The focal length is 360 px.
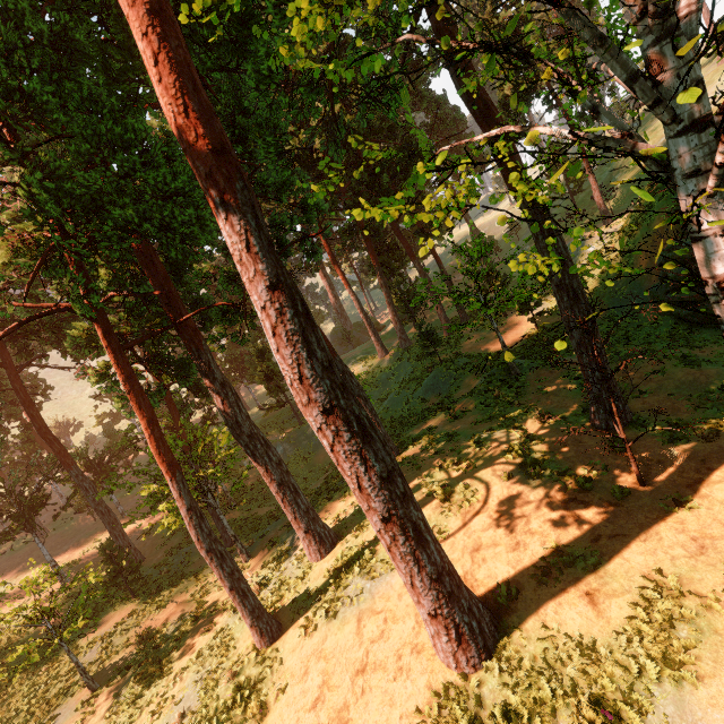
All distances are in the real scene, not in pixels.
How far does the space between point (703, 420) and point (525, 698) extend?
9.99 meters

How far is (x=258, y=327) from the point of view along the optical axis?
4297 cm

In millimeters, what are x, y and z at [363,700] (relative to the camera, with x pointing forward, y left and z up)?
(8320, -39, -7787)

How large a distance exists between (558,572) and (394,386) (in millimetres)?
22233

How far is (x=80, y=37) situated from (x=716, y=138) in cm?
1220

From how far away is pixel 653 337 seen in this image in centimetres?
1747

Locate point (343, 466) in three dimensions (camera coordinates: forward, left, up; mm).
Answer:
(7047, 363, -2037)

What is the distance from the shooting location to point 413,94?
118 feet

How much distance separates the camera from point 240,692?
10.3 m

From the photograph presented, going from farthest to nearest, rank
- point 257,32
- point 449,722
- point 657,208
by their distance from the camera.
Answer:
point 657,208 → point 449,722 → point 257,32

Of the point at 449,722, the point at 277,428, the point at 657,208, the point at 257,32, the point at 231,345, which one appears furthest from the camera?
the point at 231,345

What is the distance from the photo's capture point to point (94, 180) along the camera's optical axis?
26.8 ft

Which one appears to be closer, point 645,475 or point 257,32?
point 257,32

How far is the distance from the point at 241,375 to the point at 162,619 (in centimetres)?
3136

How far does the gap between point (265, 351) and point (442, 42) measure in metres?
31.2

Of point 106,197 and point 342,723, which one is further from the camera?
point 106,197

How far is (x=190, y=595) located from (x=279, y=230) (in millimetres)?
18184

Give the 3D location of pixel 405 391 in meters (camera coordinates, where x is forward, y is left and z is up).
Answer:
(27.19, -3.27, -2.25)

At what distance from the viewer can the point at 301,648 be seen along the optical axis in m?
10.6

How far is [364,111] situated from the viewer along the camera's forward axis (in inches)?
504

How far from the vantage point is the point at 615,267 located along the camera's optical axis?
6.11m

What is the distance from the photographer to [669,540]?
27.2 feet
